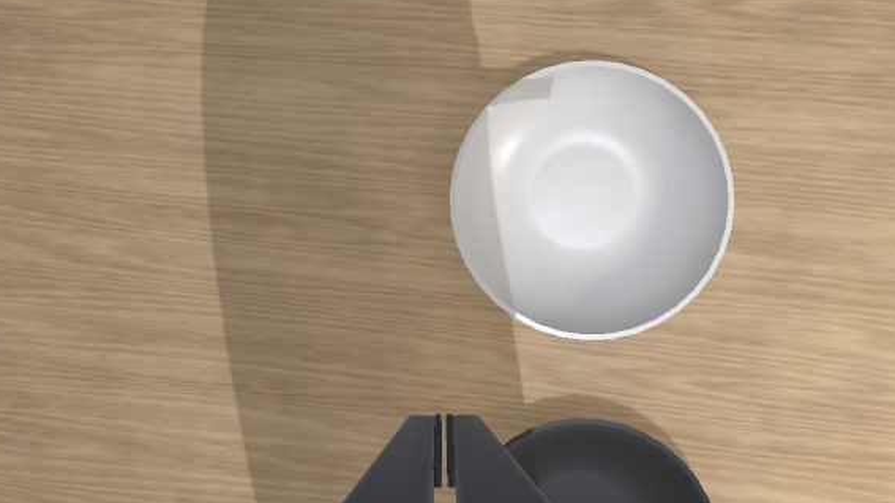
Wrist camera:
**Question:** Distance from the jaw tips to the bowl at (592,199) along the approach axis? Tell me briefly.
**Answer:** Estimated 25.4 cm.

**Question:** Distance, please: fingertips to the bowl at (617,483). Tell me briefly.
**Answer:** Around 30.4 cm to the bowl at (617,483).

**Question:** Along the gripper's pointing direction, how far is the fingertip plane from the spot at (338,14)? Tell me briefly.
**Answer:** I'd say 26.9 cm.

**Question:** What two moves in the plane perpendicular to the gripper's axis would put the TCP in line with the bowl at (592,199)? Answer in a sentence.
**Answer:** The move is 9.1 cm to the right and 4.2 cm up.

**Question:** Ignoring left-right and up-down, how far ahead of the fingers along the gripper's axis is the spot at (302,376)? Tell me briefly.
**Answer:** 27.2 cm more.

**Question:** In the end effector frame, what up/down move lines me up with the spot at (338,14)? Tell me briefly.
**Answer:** Approximately 15.6 cm up.

